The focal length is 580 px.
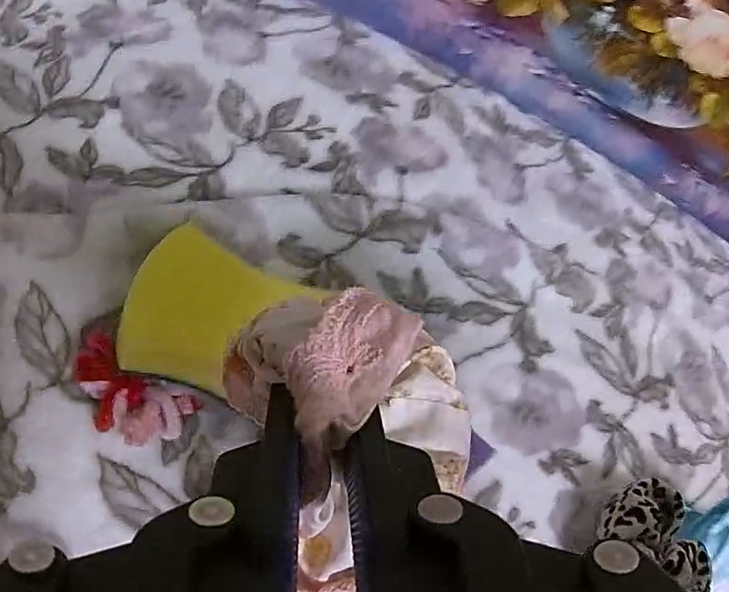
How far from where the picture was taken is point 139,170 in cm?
29.6

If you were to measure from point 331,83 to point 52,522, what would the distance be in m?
0.320

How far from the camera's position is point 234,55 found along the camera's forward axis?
358mm

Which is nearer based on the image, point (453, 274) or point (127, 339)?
point (127, 339)

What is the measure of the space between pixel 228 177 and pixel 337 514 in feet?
0.788

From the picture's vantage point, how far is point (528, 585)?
0.067 metres

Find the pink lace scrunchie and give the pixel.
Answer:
[349,358]

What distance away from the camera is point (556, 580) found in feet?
0.240

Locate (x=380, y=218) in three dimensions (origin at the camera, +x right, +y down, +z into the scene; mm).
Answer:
(9, -44, 326)

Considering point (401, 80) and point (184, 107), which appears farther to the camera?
point (401, 80)

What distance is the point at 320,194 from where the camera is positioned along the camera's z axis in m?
0.317

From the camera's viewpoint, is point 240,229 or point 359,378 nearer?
point 359,378

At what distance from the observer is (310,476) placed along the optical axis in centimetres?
11.1

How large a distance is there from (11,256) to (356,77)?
0.859 ft

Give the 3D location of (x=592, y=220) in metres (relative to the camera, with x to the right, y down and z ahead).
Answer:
(0.175, -0.055, 0.413)

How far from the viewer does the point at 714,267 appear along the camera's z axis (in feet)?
1.502

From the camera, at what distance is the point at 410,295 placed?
324 mm
